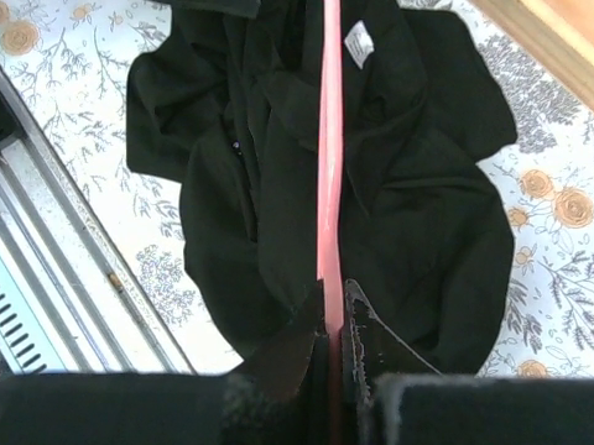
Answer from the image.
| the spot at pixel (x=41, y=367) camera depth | 44.7 cm |
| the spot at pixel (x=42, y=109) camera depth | 49.9 cm |
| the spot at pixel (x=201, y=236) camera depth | 41.9 cm |
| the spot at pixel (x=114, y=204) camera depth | 47.3 cm |
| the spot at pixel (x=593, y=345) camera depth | 40.8 cm |
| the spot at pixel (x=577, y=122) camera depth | 45.0 cm |
